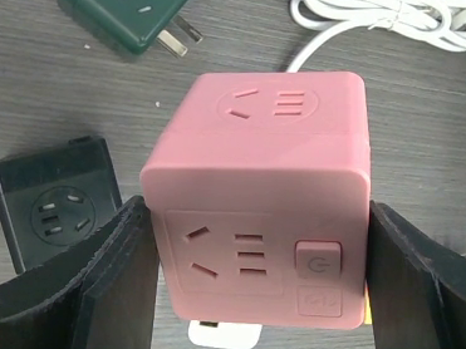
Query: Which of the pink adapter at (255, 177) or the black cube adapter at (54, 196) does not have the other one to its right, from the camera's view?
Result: the pink adapter
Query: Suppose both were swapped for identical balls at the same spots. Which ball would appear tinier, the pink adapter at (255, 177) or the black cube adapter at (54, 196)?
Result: the black cube adapter
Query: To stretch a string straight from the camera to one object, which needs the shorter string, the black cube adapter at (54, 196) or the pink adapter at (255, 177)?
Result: the pink adapter
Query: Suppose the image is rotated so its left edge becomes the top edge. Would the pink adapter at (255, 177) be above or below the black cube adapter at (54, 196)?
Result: below
